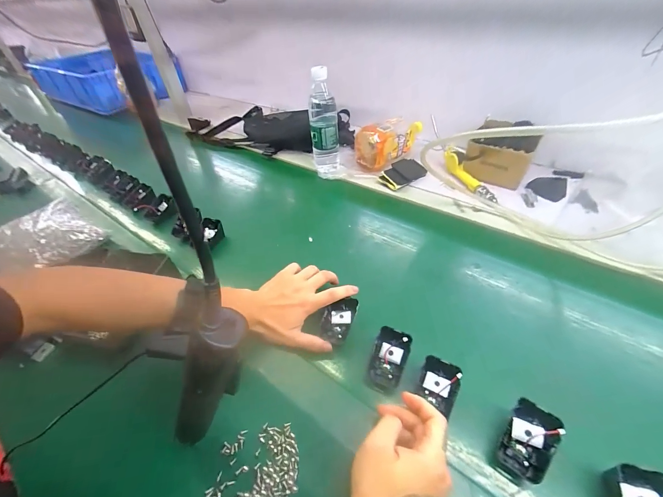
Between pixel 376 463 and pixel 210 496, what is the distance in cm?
18.9

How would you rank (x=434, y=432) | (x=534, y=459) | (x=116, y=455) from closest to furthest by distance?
(x=434, y=432), (x=534, y=459), (x=116, y=455)

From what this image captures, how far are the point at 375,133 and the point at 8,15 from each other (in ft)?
7.434

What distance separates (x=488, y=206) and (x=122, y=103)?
1368 millimetres

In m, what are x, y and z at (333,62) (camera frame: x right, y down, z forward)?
(0.006, -0.552, 0.873)

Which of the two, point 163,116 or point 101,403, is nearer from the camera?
point 101,403

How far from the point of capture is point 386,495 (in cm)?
24.5

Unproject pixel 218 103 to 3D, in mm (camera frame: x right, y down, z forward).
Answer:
(-496, -636, 1289)

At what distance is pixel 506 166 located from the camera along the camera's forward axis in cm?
61.4

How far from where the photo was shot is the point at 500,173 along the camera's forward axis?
62.7cm

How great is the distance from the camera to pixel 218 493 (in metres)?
0.309

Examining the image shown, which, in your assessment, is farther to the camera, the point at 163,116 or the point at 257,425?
the point at 163,116

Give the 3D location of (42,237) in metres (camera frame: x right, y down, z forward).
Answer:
(-0.538, -0.020, 0.547)

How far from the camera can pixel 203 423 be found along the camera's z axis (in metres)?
0.284

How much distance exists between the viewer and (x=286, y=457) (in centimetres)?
32.4

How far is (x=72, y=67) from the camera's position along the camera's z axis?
112.2 centimetres

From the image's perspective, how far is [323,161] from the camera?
0.725m

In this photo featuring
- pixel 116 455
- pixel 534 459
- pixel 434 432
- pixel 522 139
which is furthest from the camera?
pixel 522 139

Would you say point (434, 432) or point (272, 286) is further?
point (272, 286)

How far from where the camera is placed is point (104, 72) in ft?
3.453

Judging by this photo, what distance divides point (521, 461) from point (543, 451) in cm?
2.4

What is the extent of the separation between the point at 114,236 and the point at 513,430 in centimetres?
73.9

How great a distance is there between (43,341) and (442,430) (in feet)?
1.886
